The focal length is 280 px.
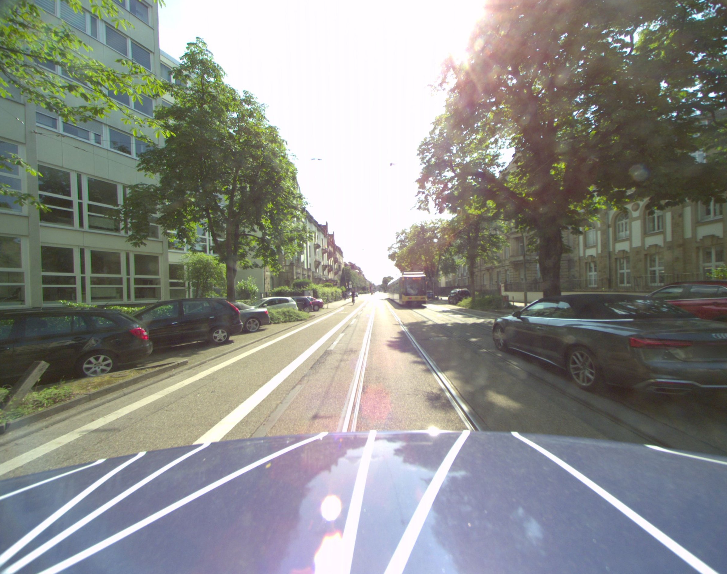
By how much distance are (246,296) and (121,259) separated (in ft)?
34.6

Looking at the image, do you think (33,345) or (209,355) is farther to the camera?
(209,355)

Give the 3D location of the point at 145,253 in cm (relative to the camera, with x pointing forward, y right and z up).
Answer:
(1661, -1262, 192)

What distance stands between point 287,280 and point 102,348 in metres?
34.1

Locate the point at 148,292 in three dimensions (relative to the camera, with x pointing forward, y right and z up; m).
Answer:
(18.10, -13.60, -0.37)

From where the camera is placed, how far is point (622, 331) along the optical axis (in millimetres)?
3511

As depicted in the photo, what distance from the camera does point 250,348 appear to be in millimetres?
9322

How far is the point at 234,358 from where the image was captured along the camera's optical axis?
780cm

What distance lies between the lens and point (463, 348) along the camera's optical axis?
765 centimetres

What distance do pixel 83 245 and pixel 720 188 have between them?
25.2 m

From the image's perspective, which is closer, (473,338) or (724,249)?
(473,338)

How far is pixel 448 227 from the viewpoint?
25655mm

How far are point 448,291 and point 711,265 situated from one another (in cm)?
3666

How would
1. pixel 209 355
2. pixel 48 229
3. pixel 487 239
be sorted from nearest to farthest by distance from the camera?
pixel 209 355, pixel 48 229, pixel 487 239

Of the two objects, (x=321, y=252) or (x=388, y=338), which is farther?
(x=321, y=252)

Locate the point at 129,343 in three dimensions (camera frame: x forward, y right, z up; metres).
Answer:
(6.14, -5.03, -1.22)

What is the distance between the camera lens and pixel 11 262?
42.9ft

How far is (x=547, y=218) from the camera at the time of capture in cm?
1209

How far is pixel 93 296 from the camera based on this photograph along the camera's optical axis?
1484cm

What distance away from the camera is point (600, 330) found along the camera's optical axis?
373 centimetres

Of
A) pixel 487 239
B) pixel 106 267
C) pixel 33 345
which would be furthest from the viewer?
pixel 487 239

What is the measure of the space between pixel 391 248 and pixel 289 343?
52326 millimetres

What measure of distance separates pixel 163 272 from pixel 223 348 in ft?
37.4
